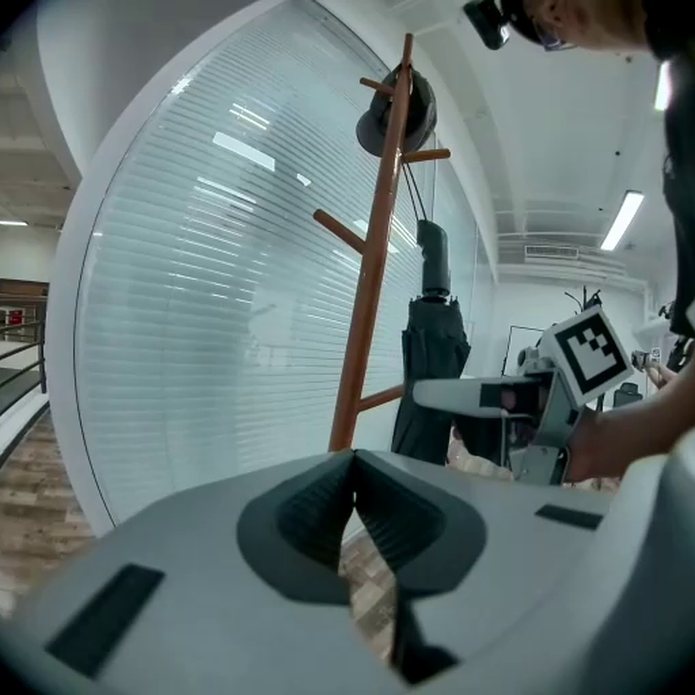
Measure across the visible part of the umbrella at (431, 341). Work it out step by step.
Physical size ≈ 6.8 cm
Endpoints: (402, 338), (469, 347)
Size in the image = sqrt((469 - 402)^2 + (347 - 338)^2) = 68 px
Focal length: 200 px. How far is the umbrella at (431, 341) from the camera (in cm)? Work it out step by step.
Distance from the camera = focal length * physical size / size in the image = 200 * 6.8 / 68 = 20.0 cm
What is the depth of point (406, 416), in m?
0.195
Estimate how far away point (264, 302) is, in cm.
41.5
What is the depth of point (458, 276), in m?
1.276
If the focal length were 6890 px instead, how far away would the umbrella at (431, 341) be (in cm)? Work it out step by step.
Distance from the camera = focal length * physical size / size in the image = 6890 * 6.8 / 68 = 689.0 cm
